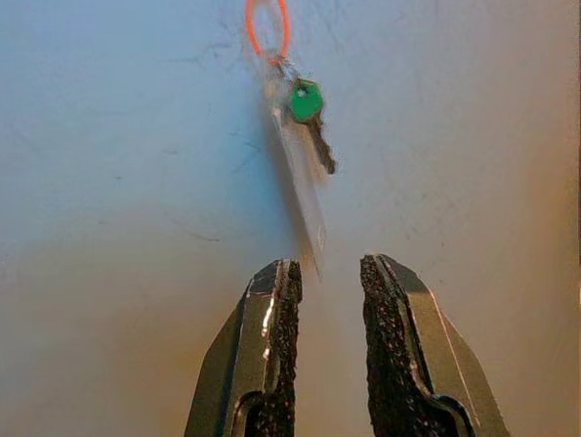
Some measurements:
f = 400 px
**Question:** is the spot at pixel (x=429, y=395) closer than 4 inches to the camera
[1] No
[2] Yes
**Answer:** 2

**Question:** checking depth order, the spot at pixel (x=159, y=160) or the spot at pixel (x=257, y=114) nearer the camera?
[1] the spot at pixel (x=159, y=160)
[2] the spot at pixel (x=257, y=114)
**Answer:** 1

**Question:** How far off is the spot at pixel (x=252, y=201) from whoever took this picture?
[1] 7.3 inches
[2] 3.6 inches
**Answer:** 1

**Question:** I'd like the distance from the camera to the spot at pixel (x=258, y=72).
[1] 7.3 inches
[2] 4.9 inches
**Answer:** 1

**Question:** Figure out whether the spot at pixel (x=240, y=128) or the spot at pixel (x=390, y=282) is nearer the camera.
[1] the spot at pixel (x=240, y=128)
[2] the spot at pixel (x=390, y=282)
**Answer:** 2

**Question:** How distant is the spot at pixel (x=390, y=282) from the spot at pixel (x=429, y=395)?
[1] 1.1 inches
[2] 0.7 inches
**Answer:** 1

**Question:** What is the Euclidean distance between the spot at pixel (x=258, y=72) and the spot at pixel (x=257, y=114)?
[1] 0.8 inches
[2] 1.7 inches
**Answer:** 1

